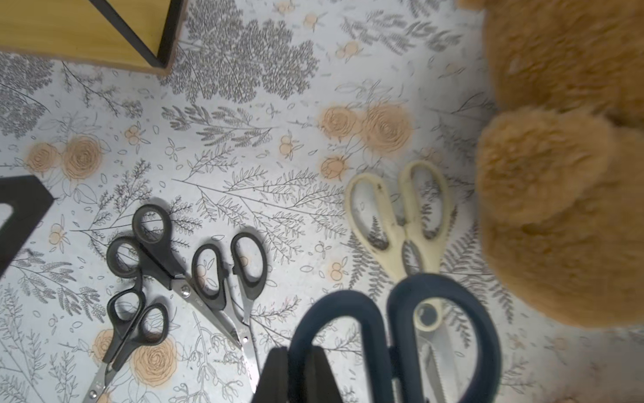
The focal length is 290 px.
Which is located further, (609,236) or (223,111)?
(223,111)

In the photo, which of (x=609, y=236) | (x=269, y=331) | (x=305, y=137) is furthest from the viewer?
(x=305, y=137)

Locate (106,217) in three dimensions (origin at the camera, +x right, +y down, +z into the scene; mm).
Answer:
(-196, 13, 249)

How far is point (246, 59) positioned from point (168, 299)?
0.702 ft

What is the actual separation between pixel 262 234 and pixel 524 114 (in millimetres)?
192

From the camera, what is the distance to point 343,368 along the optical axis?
0.236 m

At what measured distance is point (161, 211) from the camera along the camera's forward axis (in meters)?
0.242

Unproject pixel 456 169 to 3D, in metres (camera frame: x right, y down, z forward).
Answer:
(0.111, -0.026, 0.259)

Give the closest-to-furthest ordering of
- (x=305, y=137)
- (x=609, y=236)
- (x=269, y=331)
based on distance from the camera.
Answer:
(x=609, y=236)
(x=269, y=331)
(x=305, y=137)

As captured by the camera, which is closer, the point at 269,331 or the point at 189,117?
the point at 269,331

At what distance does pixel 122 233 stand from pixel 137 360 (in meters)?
0.101

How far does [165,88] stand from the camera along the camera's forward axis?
0.267 meters

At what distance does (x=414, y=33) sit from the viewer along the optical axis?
275 millimetres

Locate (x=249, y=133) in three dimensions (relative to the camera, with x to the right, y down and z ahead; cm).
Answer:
(-6.7, -5.8, 26.1)

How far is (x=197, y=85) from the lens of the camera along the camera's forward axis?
26.7cm

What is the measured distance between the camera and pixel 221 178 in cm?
25.5

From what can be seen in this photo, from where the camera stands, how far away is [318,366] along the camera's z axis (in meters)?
0.083

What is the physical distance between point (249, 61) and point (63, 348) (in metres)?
0.287

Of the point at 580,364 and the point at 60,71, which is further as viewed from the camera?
the point at 60,71

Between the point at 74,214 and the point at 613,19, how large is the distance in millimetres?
404

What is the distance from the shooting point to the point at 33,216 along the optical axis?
0.125m

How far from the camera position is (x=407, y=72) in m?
0.270

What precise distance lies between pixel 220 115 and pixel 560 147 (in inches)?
9.56
